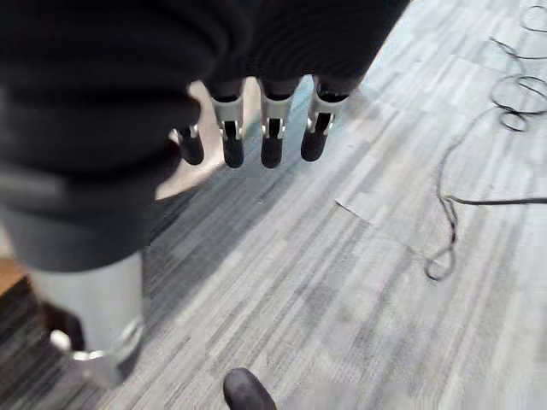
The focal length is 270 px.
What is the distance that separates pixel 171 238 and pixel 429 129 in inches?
33.87

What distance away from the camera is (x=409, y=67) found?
100.8cm

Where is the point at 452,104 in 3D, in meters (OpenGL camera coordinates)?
(0.649, 0.411, -0.915)

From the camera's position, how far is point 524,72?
101.6 cm

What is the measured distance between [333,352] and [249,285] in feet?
0.736

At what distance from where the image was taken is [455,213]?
708 mm

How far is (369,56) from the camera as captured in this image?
0.081 meters

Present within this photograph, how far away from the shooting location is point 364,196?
0.724 meters

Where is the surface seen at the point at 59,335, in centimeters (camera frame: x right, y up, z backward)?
(-5.5, -3.0, -7.0)

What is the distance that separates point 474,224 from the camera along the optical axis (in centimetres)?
69.6

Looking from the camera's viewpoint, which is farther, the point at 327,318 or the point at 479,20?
the point at 479,20

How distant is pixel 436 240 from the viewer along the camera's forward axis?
0.670 meters

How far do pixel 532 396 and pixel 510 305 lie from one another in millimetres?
184

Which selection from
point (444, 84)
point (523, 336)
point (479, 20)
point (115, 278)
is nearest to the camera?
point (115, 278)

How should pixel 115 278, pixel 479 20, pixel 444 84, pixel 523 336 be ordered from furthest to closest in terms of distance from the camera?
pixel 479 20
pixel 444 84
pixel 523 336
pixel 115 278

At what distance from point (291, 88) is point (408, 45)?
1299 millimetres

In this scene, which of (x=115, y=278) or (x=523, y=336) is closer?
(x=115, y=278)

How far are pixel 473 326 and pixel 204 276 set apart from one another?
1.993 ft

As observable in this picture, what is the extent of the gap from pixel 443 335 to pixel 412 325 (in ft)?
0.217

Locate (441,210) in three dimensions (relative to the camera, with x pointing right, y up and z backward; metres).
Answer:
(0.472, 0.032, -0.711)

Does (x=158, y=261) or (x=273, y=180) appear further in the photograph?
(x=273, y=180)

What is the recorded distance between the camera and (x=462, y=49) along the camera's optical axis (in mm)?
1075

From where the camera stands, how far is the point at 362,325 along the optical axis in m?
0.575
